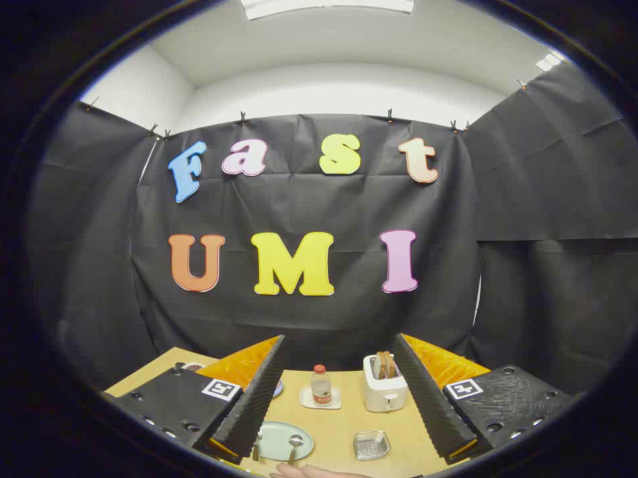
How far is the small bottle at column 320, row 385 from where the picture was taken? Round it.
Around 0.46 m.
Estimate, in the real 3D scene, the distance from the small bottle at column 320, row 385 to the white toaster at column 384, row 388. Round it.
Around 0.18 m.
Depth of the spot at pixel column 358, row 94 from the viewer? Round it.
Around 0.87 m.
